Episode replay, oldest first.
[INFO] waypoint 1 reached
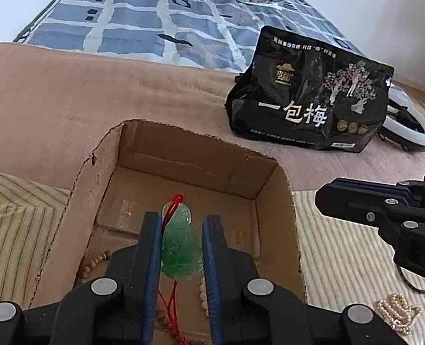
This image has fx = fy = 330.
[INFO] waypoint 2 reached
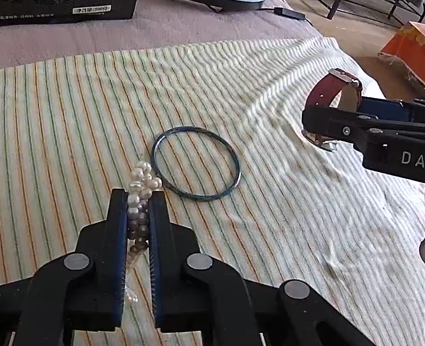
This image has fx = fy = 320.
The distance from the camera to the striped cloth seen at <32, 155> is 19.4 cm.
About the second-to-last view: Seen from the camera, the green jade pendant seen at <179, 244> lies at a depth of 12.1 cm.
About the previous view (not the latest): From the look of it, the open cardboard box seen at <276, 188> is 31.1 cm from the camera.
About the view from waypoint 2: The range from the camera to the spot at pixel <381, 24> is 215.2 cm.
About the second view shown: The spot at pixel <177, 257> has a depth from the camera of 8.4 cm.
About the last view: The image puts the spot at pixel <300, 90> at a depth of 35.8 cm.
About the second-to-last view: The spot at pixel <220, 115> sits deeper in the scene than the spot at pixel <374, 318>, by 39.4 cm.
